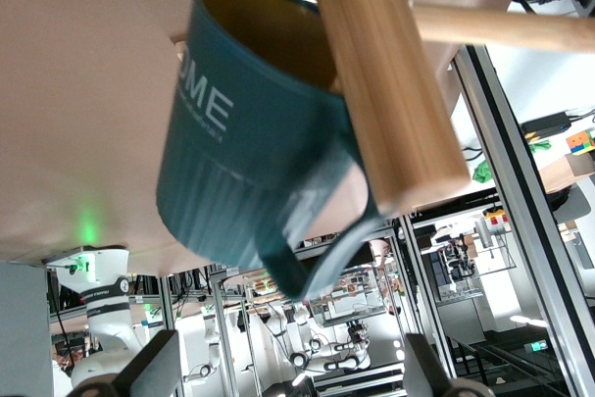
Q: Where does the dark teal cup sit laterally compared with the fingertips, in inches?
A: To line the gripper up with the dark teal cup, it needs to move 0.3 inches to the left.
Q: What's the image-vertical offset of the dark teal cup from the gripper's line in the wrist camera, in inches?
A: The vertical component of the dark teal cup's offset from the gripper axis, in the wrist image, is 3.3 inches up.
